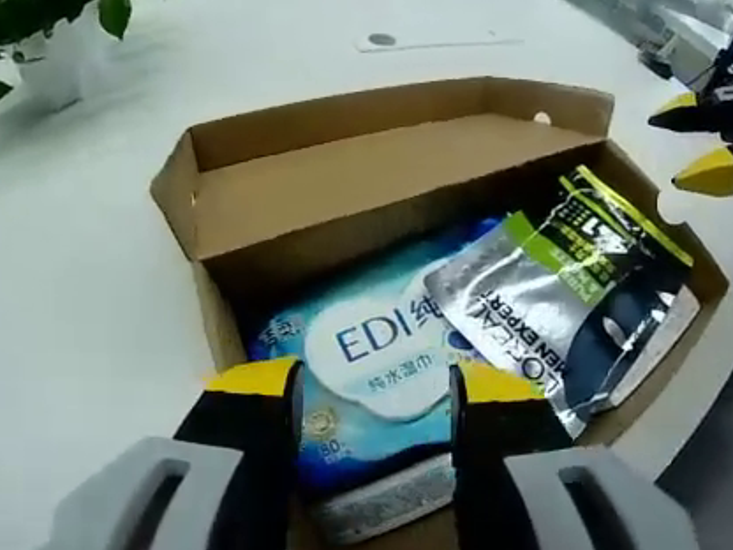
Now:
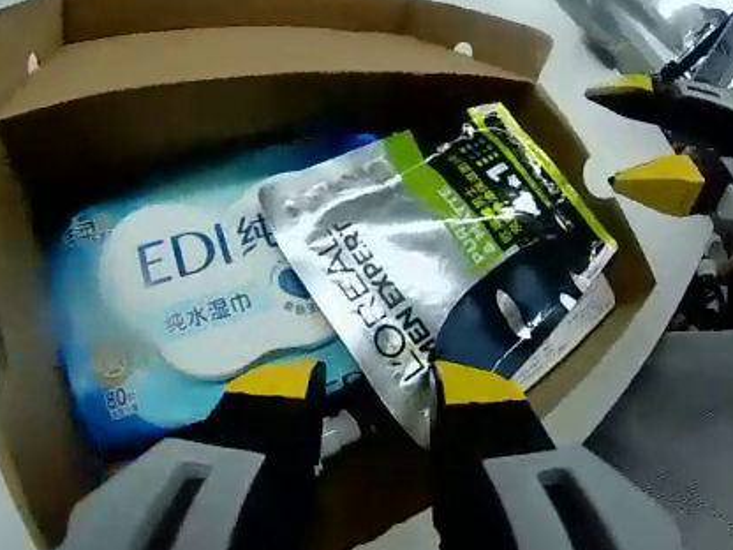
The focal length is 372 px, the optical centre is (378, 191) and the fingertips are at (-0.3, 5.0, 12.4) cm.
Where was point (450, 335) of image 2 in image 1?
[574, 357]
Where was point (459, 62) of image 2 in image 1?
[542, 136]
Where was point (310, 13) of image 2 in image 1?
[406, 113]
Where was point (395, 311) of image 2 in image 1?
[534, 346]
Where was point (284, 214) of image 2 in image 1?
[445, 293]
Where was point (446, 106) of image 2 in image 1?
[543, 179]
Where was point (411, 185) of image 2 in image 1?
[530, 253]
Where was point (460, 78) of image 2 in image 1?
[550, 157]
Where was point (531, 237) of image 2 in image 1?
[623, 272]
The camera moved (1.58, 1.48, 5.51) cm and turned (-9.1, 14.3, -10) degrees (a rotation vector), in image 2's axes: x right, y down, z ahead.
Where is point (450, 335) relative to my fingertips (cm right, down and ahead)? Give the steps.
In image 1: (574, 357)
Lens distortion: too large to triangulate
Depth by eye ≈ 13.1 cm
Right of the camera ≈ 2.7 cm
Down from the camera ≈ 5.4 cm
Offset = (right, down, depth) − fingertips = (2.7, 5.4, 13.1) − (-0.3, 5.0, 12.4) = (3.0, 0.4, 0.7) cm
Would the fingertips close on that exact spot? maybe
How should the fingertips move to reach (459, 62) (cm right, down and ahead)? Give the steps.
In image 1: (542, 136)
Lens distortion: too large to triangulate
Depth by eye ≈ 22.3 cm
Right of the camera ≈ 5.1 cm
Down from the camera ≈ -8.2 cm
Offset = (right, down, depth) − fingertips = (5.1, -8.2, 22.3) − (-0.3, 5.0, 12.4) = (5.4, -13.2, 9.9) cm
Would the fingertips close on that exact spot? no
